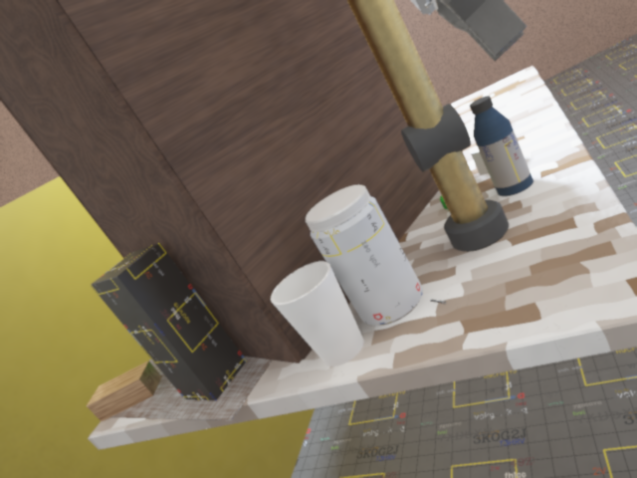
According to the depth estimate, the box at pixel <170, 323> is 57.6 centimeters from the camera.
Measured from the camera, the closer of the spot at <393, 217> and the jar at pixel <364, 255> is the jar at pixel <364, 255>.
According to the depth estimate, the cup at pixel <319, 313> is 50.1 centimeters from the camera.
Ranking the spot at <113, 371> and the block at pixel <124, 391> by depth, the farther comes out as the spot at <113, 371>.
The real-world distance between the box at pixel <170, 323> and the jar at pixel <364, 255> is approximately 25.5 centimeters.
